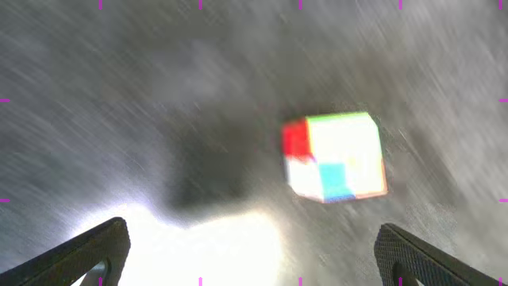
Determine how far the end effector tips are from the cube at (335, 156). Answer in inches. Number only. 3.9
